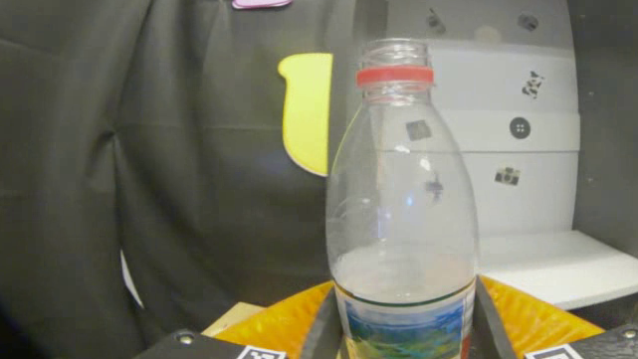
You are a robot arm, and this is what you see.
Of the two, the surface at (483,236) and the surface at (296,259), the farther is the surface at (296,259).
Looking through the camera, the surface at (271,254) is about 32 inches away.
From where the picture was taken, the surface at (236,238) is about 33 inches away.
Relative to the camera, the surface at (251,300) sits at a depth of 34 inches.
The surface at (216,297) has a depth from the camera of 36 inches.
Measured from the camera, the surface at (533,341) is 3 inches away.
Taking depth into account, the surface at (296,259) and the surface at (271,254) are 3 inches apart.
